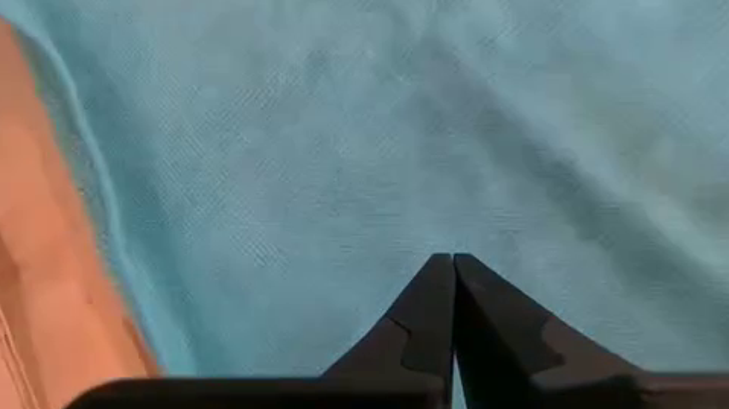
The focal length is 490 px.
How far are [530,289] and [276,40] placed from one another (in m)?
0.112

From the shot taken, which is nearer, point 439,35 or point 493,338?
point 493,338

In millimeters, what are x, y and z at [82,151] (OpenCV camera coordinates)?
(-101, -19, 186)

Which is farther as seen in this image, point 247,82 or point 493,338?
point 247,82

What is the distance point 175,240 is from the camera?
0.170 metres

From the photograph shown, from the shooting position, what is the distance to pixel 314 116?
157 mm

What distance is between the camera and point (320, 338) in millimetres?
151

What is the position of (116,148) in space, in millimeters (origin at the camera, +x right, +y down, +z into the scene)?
(-87, -20, 181)

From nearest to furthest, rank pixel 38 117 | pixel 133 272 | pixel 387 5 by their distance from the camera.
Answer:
pixel 387 5 → pixel 133 272 → pixel 38 117

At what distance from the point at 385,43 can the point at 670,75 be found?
0.082 m

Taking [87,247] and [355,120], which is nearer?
[355,120]

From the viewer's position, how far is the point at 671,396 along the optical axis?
3.3 cm

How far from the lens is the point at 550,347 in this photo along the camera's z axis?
6.2cm

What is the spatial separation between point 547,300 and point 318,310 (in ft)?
0.219

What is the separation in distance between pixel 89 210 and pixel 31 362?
57 millimetres

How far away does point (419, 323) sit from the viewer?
0.234 feet

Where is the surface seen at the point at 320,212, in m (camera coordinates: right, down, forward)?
(-0.013, 0.002, 0.154)

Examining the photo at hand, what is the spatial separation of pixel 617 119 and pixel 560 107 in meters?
0.015

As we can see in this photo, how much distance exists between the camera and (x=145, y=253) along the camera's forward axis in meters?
0.173

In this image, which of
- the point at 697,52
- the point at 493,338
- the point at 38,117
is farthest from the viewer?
the point at 38,117

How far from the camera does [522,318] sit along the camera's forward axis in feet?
0.235

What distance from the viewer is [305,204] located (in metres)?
0.156

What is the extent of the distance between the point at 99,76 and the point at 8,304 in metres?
0.089
